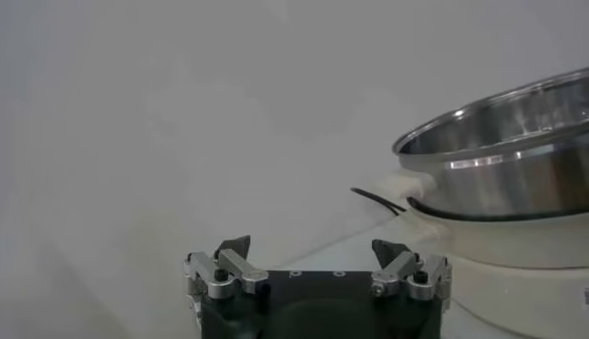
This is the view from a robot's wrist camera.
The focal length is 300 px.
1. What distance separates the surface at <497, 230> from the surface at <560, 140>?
Close to 102 mm.
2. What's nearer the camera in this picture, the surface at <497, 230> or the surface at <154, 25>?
the surface at <497, 230>
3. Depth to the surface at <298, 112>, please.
Maybe 689 mm.
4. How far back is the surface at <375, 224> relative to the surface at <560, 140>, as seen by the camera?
My estimate is 508 mm.
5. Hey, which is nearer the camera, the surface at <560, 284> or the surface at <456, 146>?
Going with the surface at <560, 284>.
